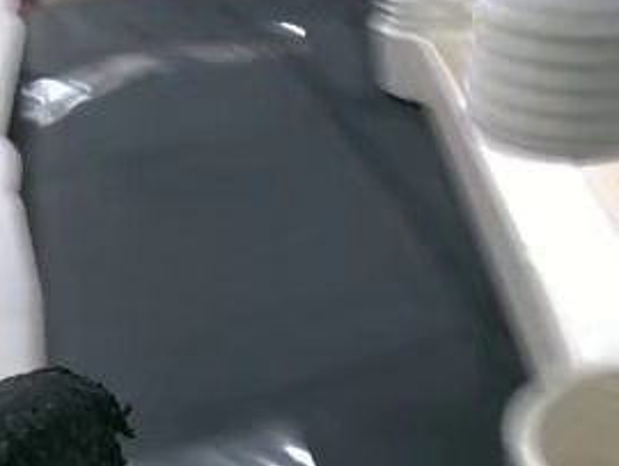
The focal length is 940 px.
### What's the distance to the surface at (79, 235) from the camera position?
15.8 in from the camera.

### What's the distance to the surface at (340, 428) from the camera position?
10.9 in from the camera.

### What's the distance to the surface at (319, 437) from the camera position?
10.7 in from the camera.

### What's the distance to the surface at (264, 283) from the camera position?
13.9 in from the camera.

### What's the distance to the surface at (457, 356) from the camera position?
11.9 in from the camera.

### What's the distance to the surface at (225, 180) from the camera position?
17.1 in from the camera.

